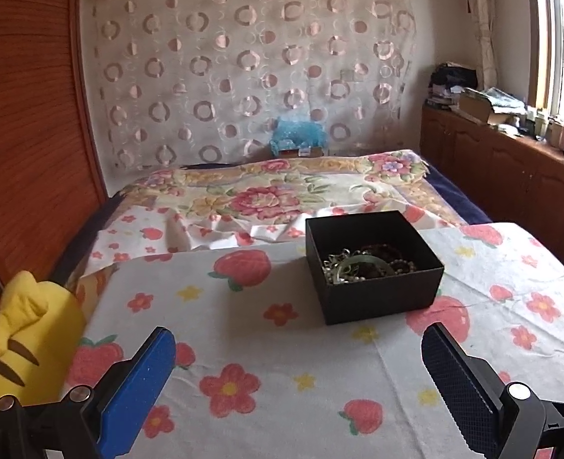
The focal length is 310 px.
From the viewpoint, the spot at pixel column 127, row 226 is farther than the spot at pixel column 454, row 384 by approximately 87.4 centimeters.
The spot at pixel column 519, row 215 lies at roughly 123.9 centimeters from the camera.
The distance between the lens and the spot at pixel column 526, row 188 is 116.7 centimeters.
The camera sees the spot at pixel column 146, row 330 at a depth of 30.7 centimeters.
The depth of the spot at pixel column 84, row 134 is 103.6 centimeters.
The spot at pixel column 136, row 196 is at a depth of 118.3 centimeters.
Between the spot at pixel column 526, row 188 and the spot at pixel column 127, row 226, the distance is 176.2 centimeters.
